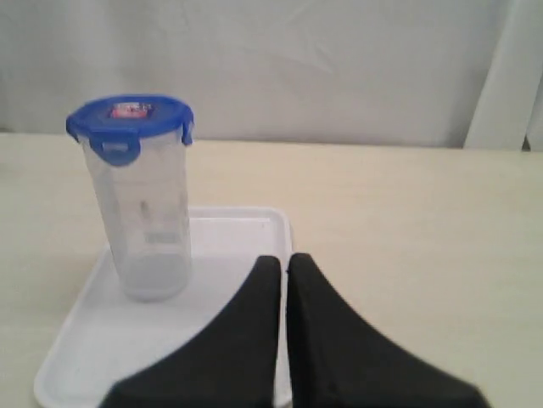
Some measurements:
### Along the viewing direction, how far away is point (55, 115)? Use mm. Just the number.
738

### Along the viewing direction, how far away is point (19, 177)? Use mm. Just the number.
577

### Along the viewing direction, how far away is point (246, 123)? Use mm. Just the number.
742

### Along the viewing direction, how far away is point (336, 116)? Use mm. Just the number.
734

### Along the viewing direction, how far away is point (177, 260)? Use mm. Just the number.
385

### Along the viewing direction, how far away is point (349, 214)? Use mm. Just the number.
530

